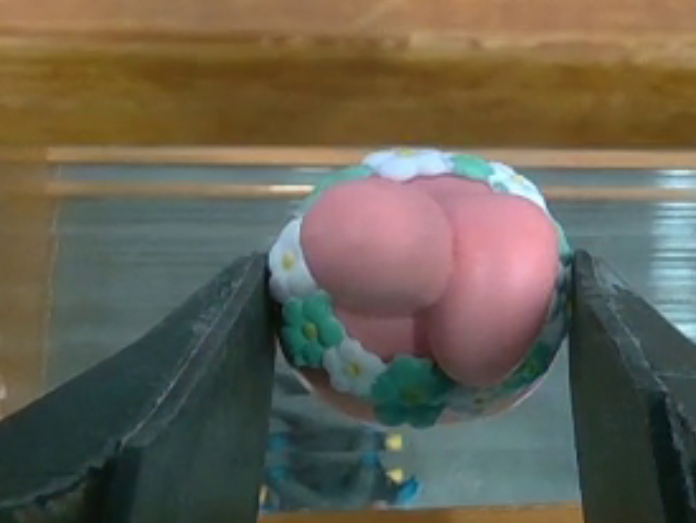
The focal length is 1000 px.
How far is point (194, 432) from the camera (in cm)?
9.6
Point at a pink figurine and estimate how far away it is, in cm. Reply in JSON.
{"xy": [420, 270], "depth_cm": 11.9}
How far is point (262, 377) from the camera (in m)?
0.135
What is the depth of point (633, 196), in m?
0.353
